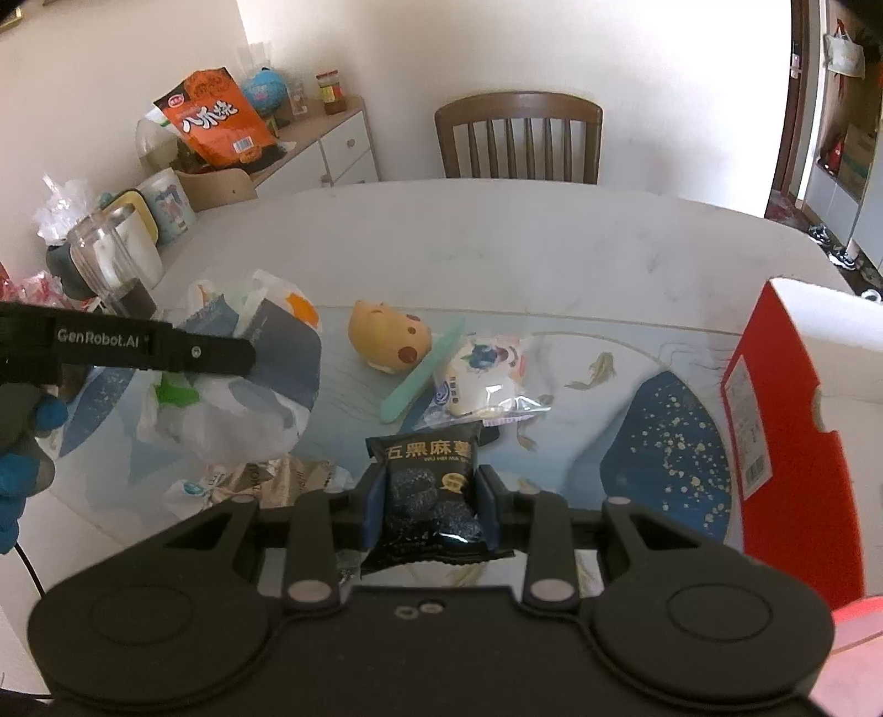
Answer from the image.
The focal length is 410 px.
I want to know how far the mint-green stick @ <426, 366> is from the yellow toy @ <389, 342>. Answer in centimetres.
3.3 cm.
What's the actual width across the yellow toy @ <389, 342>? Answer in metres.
0.048 m.
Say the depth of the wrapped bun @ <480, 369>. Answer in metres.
0.270 m.
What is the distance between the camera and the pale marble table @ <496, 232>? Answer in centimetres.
46.1 cm.
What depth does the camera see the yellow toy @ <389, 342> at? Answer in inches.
11.9 in.
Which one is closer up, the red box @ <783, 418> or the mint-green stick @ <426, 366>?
The red box.
